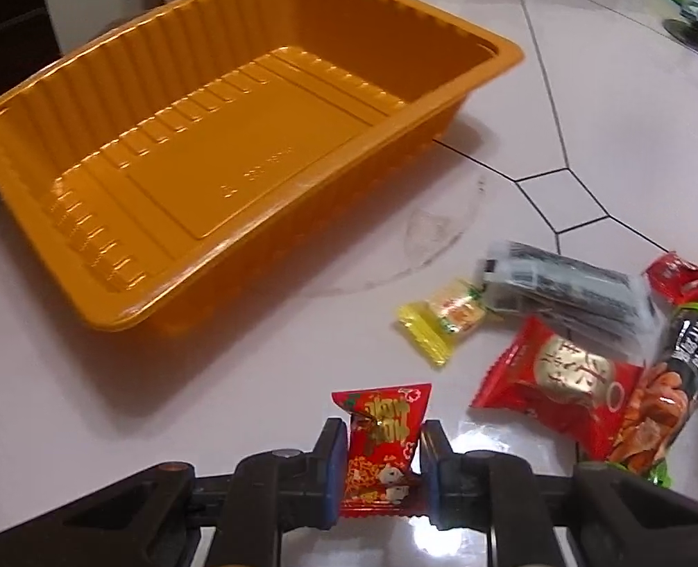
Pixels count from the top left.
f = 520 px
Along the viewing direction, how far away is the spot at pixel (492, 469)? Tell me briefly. Approximately 3.7 in.
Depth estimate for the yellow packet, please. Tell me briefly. Roughly 9.2 in from the viewpoint.
